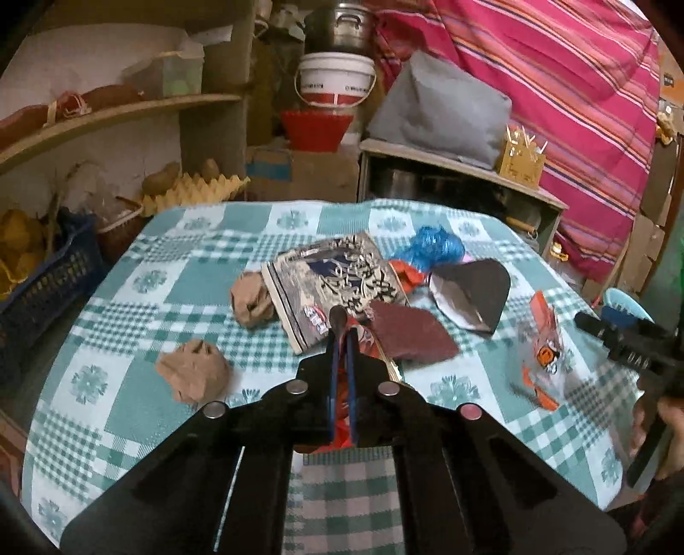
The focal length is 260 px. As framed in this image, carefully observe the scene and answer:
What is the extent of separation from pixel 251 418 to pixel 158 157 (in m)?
0.871

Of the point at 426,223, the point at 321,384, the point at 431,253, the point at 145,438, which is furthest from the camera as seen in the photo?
the point at 426,223

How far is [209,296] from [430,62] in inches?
38.37

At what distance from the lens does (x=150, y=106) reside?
0.315m

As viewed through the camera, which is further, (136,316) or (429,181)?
(429,181)

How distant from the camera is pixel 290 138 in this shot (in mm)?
741

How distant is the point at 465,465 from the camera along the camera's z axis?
0.162 feet

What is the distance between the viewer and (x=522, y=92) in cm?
73.0

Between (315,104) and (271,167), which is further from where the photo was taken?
(315,104)

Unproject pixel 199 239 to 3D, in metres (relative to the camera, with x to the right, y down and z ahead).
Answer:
(-0.205, -0.046, 0.337)

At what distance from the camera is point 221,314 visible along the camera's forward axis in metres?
0.233

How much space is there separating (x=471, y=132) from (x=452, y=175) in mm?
220

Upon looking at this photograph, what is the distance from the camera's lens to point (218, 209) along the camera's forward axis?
0.403m

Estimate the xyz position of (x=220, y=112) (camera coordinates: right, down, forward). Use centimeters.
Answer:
(-36.3, -47.8, 62.2)

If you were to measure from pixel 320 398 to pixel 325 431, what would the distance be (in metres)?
0.012

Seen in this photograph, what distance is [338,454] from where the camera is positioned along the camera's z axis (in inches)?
5.59

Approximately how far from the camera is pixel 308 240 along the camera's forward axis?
0.363m
